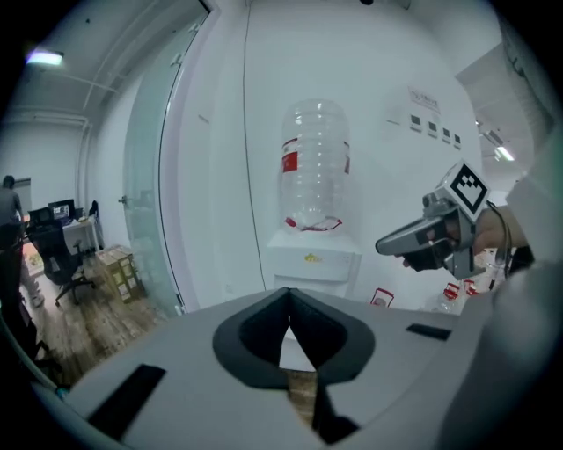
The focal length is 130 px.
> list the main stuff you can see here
A water dispenser with a big clear bottle, a handheld gripper device, a glass door, an office chair, a desk with monitors and a cardboard box.
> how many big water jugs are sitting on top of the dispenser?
There is one big jug on the dispenser.
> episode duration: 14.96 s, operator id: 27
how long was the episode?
14.96 s
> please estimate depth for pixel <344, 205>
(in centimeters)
60.9 centimetres
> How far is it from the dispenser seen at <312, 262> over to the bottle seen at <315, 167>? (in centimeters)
28.7 centimetres
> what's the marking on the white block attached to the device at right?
black and white square fiducial marker
